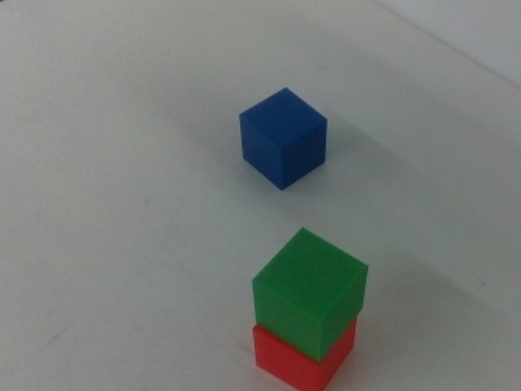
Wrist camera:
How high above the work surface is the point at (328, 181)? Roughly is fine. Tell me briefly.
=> It's 0.00 m up.
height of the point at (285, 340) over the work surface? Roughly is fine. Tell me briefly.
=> It's 0.05 m up.
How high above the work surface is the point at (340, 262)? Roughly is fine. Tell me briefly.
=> Its height is 0.10 m.
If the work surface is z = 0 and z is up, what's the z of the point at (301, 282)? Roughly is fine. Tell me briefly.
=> It's 0.10 m up.
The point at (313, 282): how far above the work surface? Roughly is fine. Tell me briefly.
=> Its height is 0.10 m.
